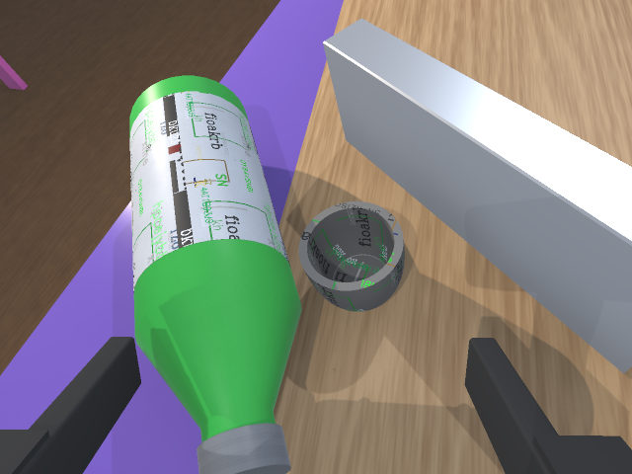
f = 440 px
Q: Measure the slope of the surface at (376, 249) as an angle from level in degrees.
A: 71
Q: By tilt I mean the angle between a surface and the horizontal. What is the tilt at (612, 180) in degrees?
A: 0
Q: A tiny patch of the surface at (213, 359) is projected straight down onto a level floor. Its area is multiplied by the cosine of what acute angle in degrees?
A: 28
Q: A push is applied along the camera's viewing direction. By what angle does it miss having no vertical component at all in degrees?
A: 54
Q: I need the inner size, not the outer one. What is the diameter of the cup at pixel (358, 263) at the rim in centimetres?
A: 3.8
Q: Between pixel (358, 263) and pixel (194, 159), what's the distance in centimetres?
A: 9.2
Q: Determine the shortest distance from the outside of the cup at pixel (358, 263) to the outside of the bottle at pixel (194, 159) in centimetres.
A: 0.5
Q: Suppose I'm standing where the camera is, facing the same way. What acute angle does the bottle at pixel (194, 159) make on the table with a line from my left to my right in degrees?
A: 74
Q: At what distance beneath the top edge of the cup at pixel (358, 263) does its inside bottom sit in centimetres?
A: 3.2
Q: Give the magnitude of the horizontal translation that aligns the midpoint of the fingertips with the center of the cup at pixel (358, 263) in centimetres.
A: 5.9
